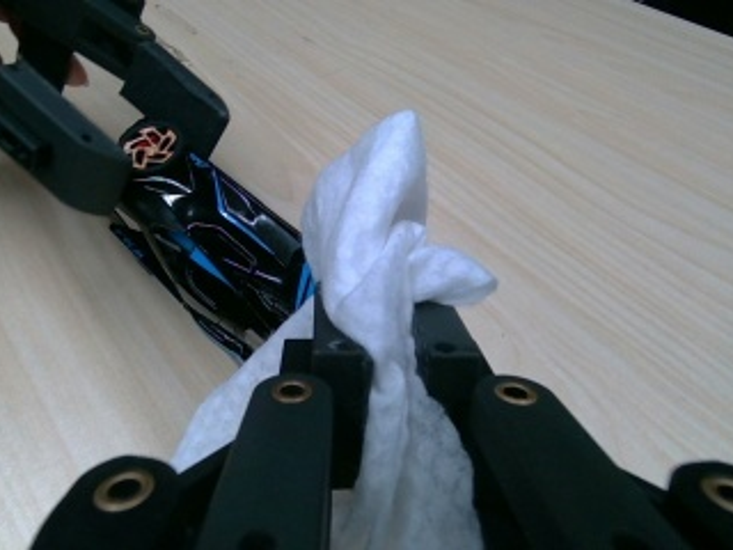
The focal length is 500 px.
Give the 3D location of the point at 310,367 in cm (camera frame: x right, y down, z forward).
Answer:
(-0.9, 1.5, 8.1)

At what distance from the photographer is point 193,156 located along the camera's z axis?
164 mm

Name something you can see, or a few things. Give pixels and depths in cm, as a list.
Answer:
- white wipe [379,255]: 8.9 cm

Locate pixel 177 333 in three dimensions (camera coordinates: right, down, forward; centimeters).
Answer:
(-7.2, 2.2, 18.4)

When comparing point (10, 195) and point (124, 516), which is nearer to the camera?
point (124, 516)

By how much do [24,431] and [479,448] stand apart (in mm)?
155

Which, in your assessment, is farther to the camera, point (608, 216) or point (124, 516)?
point (608, 216)

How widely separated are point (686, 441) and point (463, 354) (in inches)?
5.65

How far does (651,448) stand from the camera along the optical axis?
0.572 feet

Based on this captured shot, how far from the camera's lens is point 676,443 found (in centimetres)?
17.7

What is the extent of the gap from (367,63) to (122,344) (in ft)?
0.778

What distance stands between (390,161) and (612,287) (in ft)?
0.533

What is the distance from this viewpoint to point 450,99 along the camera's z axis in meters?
0.303

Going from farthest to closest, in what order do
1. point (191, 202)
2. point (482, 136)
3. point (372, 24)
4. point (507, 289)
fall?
point (372, 24)
point (482, 136)
point (507, 289)
point (191, 202)

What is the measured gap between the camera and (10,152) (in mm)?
127

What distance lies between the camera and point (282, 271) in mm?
142

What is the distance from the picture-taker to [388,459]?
0.076 m

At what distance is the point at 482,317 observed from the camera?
20.2cm
